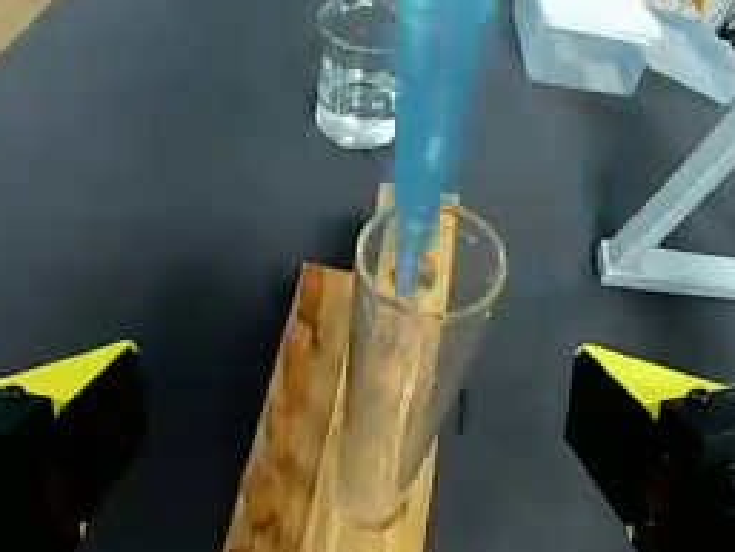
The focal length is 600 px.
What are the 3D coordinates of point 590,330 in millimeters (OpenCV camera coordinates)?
(124, 34, 324)

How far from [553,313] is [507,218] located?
0.072 meters

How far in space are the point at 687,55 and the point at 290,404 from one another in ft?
1.524

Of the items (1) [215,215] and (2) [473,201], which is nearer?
(1) [215,215]

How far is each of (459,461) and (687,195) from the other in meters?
0.179

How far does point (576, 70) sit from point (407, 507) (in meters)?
0.396

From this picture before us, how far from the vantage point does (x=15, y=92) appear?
1.272 feet

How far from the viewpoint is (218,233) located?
33.9 centimetres

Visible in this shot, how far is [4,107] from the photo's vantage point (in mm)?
378

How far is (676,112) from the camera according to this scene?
1.509 ft

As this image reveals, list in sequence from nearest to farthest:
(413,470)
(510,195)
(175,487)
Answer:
(413,470)
(175,487)
(510,195)

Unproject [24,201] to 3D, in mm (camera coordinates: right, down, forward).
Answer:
(-214, -37, 332)

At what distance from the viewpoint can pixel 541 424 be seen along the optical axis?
0.289 meters

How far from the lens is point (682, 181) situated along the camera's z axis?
0.289 m

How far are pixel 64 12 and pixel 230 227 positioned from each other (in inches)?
11.89

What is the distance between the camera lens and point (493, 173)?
393mm

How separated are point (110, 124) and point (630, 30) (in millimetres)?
402

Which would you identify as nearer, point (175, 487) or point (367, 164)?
point (175, 487)

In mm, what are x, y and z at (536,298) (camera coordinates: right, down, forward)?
(95, 15, 335)

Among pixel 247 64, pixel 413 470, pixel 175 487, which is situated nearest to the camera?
pixel 413 470

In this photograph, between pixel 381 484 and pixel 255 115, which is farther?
pixel 255 115

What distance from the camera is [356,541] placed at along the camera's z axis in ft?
0.555

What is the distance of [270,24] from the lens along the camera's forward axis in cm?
47.6
